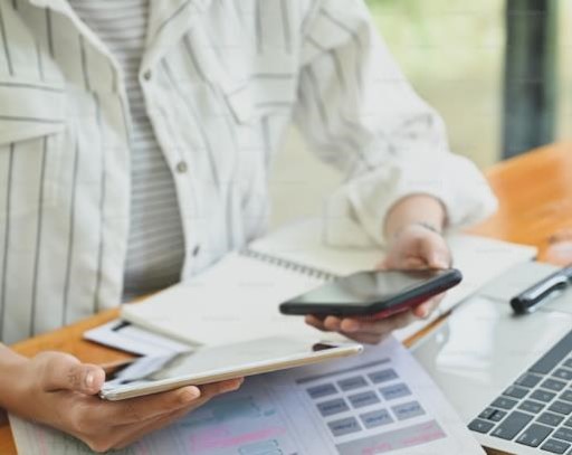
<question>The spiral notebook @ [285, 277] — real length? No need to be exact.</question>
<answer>It measures roughly 0.32 metres.</answer>
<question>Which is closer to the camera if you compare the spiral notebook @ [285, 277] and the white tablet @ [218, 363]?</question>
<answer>The nearer one is the white tablet.</answer>
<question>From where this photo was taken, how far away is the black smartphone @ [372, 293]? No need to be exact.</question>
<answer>About 1.11 metres.</answer>
